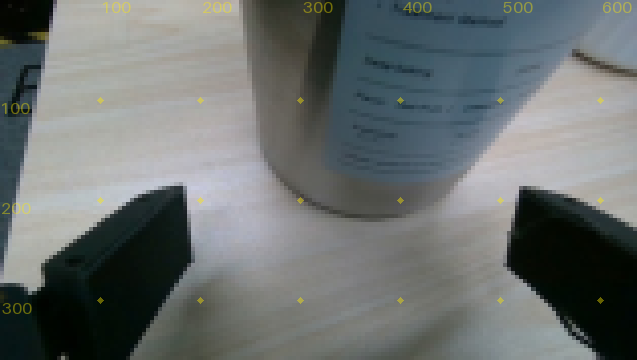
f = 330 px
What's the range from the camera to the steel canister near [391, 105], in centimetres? 6.8 centimeters.
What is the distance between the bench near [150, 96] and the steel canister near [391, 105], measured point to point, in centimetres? 11.4 centimeters.
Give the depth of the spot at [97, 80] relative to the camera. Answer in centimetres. 14.2 centimeters.
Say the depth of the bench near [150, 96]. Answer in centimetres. 13.9 centimeters.
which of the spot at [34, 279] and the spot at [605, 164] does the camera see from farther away The spot at [605, 164].
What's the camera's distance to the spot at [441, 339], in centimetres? 9.6 centimeters.
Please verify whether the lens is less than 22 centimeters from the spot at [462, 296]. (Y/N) Y.
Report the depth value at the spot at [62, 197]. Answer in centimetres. 11.2 centimeters.
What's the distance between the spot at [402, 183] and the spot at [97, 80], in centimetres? 13.8 centimeters.
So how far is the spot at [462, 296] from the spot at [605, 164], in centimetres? 9.3 centimeters.
